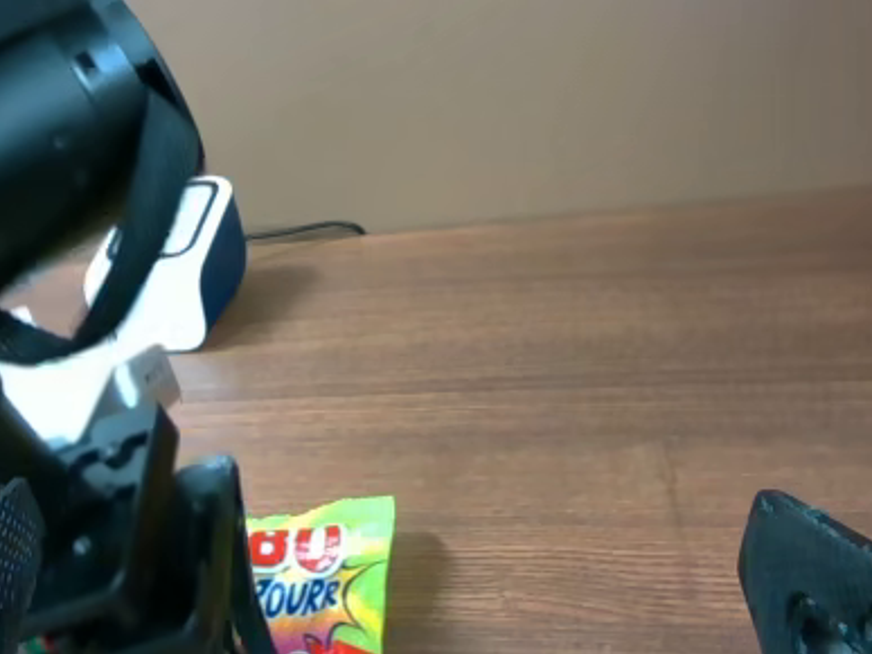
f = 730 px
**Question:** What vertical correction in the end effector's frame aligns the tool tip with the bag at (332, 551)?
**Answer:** Down by 16 centimetres.

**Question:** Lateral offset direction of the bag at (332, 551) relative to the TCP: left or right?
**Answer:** Left.

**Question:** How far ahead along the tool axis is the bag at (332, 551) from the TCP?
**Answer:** 15 centimetres.

